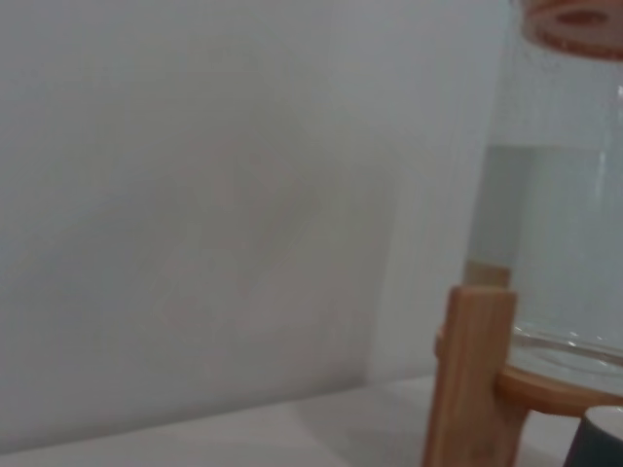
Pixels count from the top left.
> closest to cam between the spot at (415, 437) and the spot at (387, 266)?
The spot at (415, 437).
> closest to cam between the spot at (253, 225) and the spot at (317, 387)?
The spot at (253, 225).
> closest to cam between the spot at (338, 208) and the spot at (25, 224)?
The spot at (25, 224).
